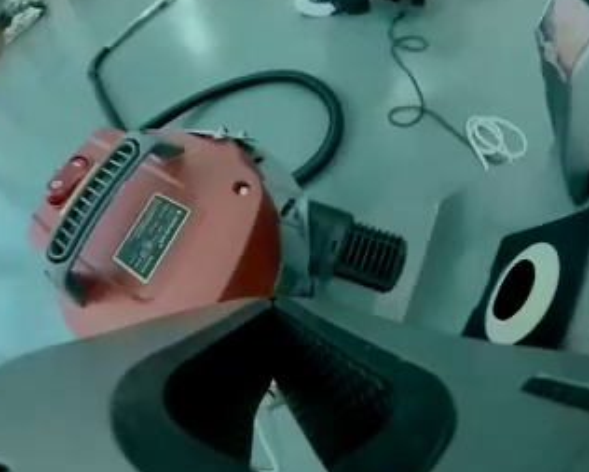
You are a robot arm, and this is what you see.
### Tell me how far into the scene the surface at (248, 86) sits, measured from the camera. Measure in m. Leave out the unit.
0.777

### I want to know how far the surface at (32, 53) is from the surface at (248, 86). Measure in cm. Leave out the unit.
176.5

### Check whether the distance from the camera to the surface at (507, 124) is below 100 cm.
Yes.

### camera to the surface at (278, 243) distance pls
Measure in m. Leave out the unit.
0.218

